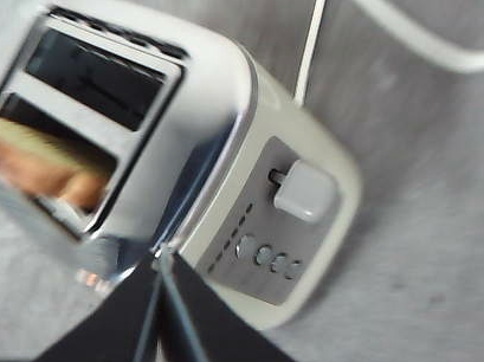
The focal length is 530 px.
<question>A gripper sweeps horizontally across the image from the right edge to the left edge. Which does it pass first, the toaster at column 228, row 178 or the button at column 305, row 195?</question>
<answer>the button</answer>
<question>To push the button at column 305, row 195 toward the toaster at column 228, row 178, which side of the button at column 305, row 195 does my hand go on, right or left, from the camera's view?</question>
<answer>right</answer>
